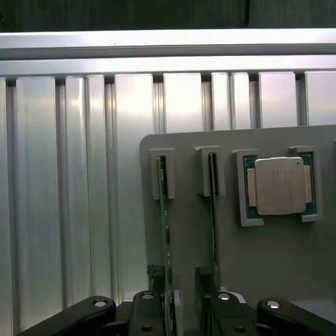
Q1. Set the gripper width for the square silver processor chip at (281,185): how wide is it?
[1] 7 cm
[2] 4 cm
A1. [2] 4 cm

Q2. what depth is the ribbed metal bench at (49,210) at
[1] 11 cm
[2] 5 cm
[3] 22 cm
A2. [3] 22 cm

